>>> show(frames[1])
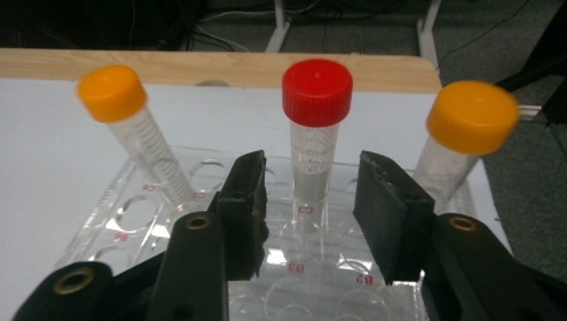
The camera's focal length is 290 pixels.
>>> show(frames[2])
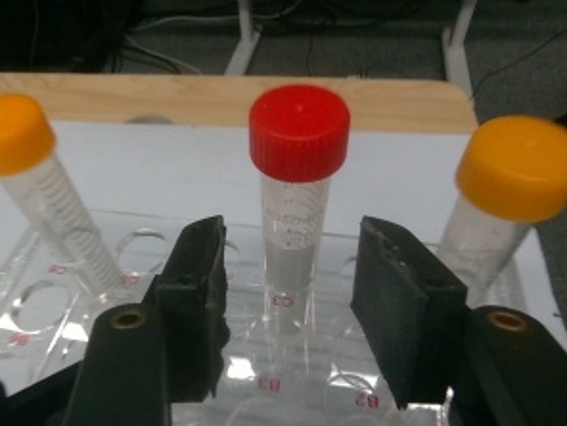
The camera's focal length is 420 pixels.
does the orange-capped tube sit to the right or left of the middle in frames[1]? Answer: Right
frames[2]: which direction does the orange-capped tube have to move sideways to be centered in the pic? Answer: Left
